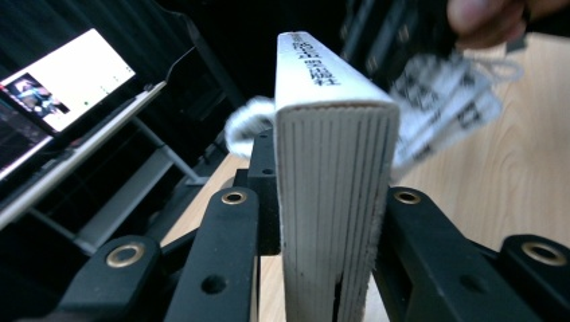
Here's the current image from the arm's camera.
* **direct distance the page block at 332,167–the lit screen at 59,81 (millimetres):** 2048
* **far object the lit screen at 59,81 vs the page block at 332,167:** lit screen
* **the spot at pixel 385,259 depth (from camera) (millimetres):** 78
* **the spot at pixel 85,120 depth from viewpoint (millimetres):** 1680
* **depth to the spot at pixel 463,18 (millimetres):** 145
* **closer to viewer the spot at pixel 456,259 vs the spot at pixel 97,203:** spot at pixel 456,259
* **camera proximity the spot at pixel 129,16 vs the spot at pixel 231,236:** spot at pixel 231,236
